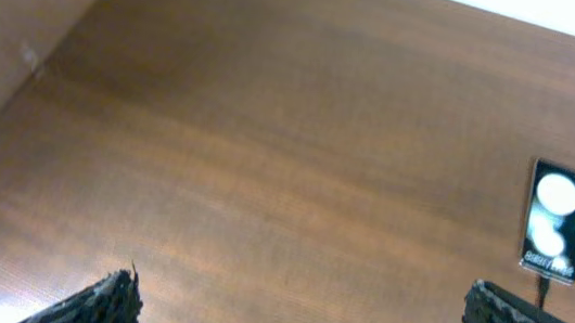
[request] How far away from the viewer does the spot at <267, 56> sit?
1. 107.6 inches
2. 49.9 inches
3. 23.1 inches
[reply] 3. 23.1 inches
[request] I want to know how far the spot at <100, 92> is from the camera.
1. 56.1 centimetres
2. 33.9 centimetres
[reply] 1. 56.1 centimetres
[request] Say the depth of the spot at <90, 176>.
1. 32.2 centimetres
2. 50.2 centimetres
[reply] 2. 50.2 centimetres
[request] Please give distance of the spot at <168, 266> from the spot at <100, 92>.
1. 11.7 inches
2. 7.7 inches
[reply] 1. 11.7 inches
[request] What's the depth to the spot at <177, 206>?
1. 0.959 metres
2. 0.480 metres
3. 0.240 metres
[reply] 2. 0.480 metres
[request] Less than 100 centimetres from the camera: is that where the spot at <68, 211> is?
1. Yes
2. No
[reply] 1. Yes
